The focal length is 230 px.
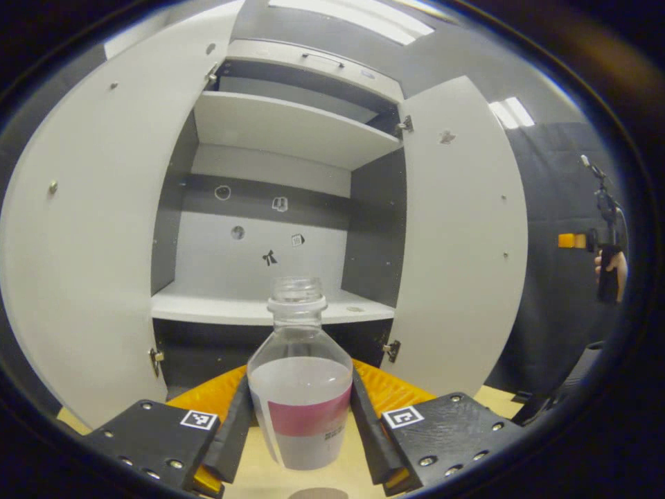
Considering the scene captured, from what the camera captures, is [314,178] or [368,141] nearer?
[368,141]

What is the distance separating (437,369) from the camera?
1.064ft

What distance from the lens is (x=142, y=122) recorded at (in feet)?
0.421

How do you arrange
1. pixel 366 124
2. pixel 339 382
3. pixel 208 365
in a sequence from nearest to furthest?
pixel 339 382 < pixel 208 365 < pixel 366 124

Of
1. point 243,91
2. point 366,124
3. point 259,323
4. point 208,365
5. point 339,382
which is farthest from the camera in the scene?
point 366,124

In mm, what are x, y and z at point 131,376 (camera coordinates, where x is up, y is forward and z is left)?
(-174, 132, 225)

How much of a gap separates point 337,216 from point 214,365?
1.988 feet

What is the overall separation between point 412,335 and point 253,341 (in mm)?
441

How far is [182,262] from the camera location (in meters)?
0.504

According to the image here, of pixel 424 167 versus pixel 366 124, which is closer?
pixel 424 167

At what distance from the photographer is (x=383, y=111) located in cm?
54.9

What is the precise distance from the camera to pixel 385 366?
1.447 feet

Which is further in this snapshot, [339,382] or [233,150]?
[233,150]

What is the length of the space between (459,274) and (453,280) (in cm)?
1.7

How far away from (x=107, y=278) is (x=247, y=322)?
9.30 inches

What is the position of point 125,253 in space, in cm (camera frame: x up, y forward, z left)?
(-0.3, 16.4, 22.5)

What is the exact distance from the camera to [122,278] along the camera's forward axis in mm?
158

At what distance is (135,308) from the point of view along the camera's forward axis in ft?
0.610

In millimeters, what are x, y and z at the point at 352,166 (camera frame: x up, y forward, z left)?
(312, 695, -78)

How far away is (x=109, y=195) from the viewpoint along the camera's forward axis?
4.51 inches

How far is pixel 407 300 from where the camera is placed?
44.2 cm

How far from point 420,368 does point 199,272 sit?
1.999ft

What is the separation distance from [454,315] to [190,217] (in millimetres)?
671
